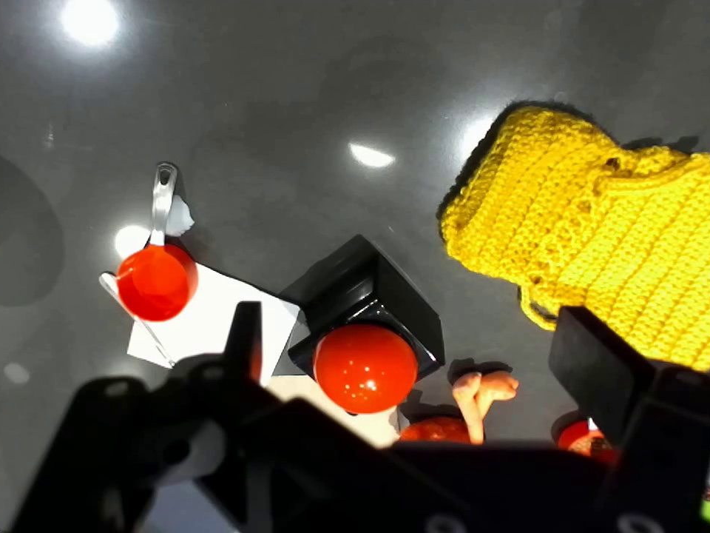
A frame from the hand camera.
Operator: Using depth, how far is the tabletop near (296,110) from the point at (629,222) in centimeters?
Robot: 27.7
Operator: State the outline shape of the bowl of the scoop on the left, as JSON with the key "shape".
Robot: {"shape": "round"}
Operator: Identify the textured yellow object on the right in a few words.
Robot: A knitted or crocheted item
Operator: How do the tabletop near (296,110) and the point at (7,280) compare, which is closer to the camera?
Robot: tabletop near (296,110)
Operator: Which of the point at (46,173) or the point at (265,24) is the shorter distance from the camera?
Robot: point at (265,24)
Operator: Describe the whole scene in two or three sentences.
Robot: A black gripper reaches in from the bottom of the view over a glossy dark grey surface with bright light reflections. Scattered on the surface are a yellow knitted item, a small red scoop with a metal handle lying partly over a white sheet, and a shiny red dome on a black base. A few more items, some of them red, are partly hidden behind the gripper.
